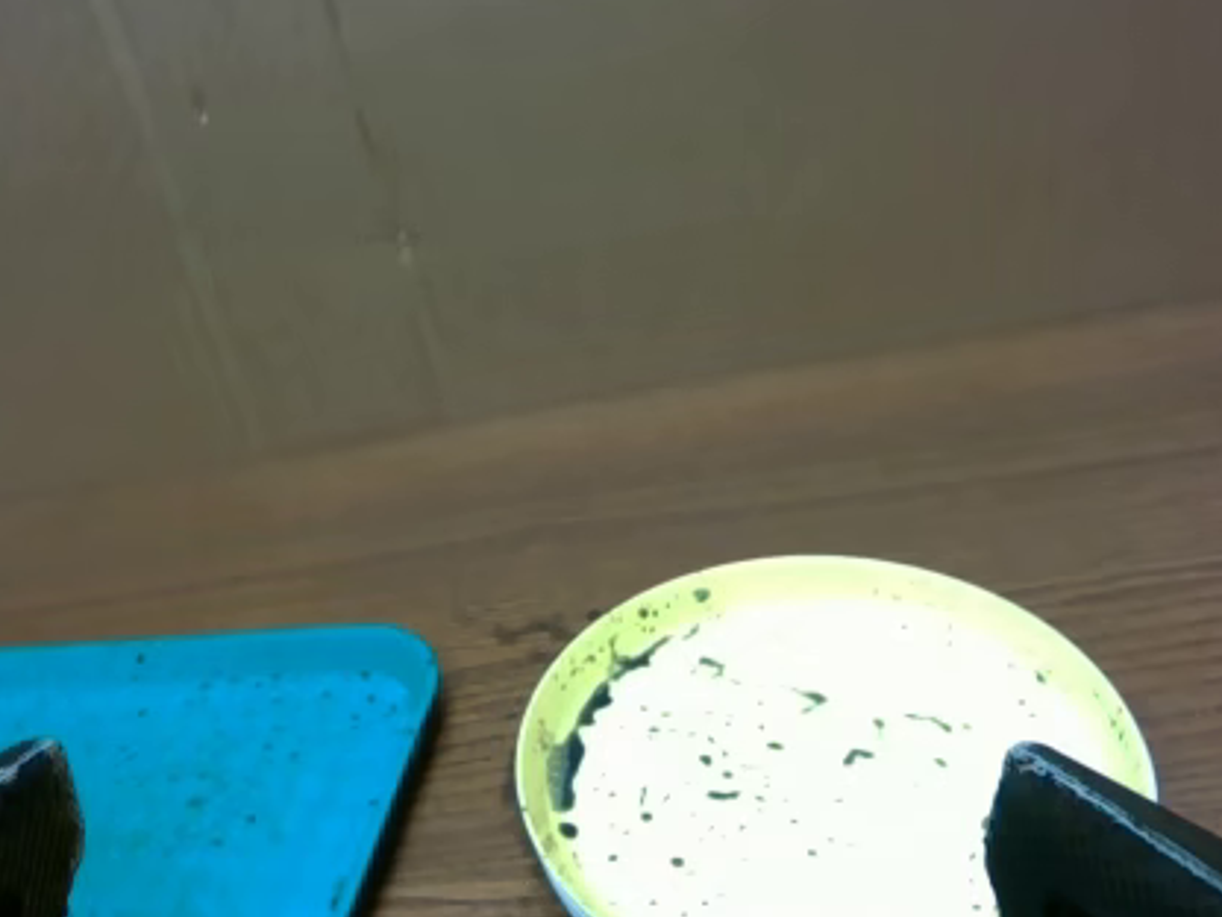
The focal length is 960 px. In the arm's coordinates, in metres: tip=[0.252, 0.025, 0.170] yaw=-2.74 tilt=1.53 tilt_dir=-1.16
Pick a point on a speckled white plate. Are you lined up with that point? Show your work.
Speckled white plate: pixel (776, 721)
Going straight down, the gripper lands: below the image
Gap right in the image ≈ 0.045 m
Gap up in the image ≈ 0.178 m
Image right, in the arm's axes = (cos(yaw), sin(yaw)) = (cos(-2.74), sin(-2.74)) = (-0.920, -0.391)
Image up, in the arm's axes = (-sin(yaw), cos(yaw)) = (0.391, -0.920)
Move = gap right × image right + gap up × image up = 0.045 × (-0.920, -0.391) + 0.178 × (0.391, -0.920) = (0.028, -0.181) m
New position = tip + move = (0.252, 0.025) + (0.028, -0.181) = (0.280, -0.156) m
Distance to move = √(0.028² + (-0.181)²) = 0.183 m
Lined up (within 0.02 m)? 0.183 ≥ 0.02, so no
